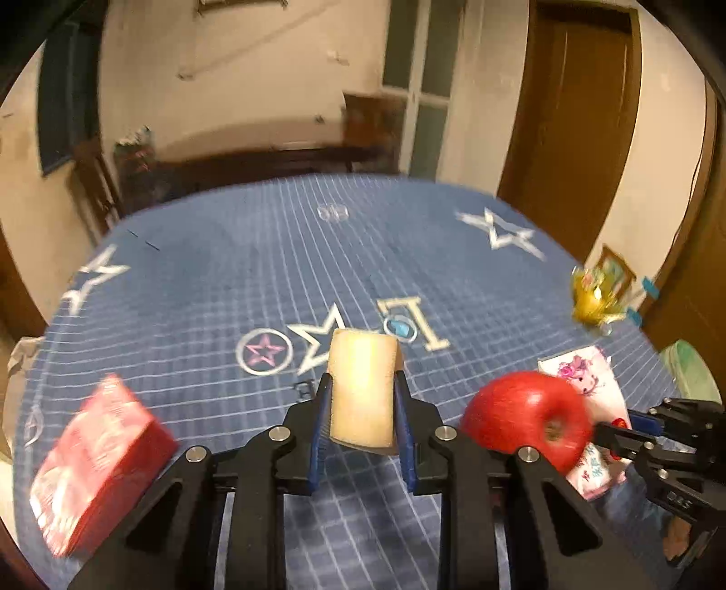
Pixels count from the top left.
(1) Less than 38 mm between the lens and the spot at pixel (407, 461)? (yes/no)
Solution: No.
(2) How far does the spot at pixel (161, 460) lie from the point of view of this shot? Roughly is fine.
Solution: Approximately 11 cm.
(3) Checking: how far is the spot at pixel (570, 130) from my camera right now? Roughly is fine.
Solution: I'd say 114 cm.
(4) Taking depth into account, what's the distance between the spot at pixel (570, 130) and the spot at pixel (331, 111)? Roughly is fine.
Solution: 163 cm
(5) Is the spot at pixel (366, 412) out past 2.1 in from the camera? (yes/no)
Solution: Yes.
